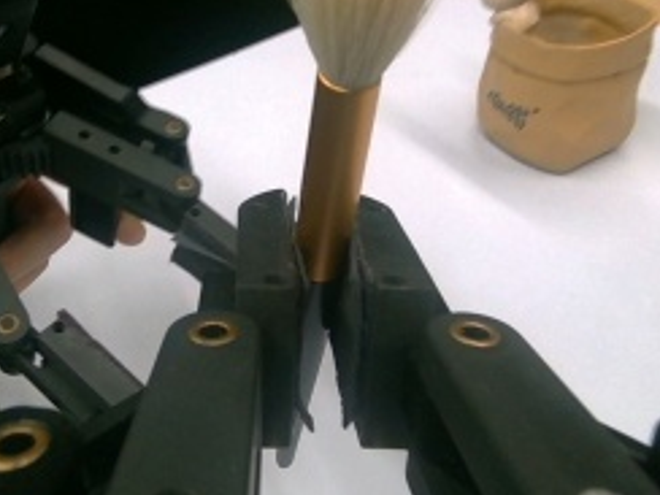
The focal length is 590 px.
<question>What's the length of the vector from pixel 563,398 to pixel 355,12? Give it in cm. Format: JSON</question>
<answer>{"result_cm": 4.8}</answer>
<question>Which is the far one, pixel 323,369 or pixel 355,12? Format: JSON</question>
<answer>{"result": "pixel 323,369"}</answer>
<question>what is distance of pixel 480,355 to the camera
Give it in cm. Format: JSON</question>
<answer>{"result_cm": 6.8}</answer>
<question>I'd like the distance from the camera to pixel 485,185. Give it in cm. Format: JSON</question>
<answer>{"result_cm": 34.5}</answer>
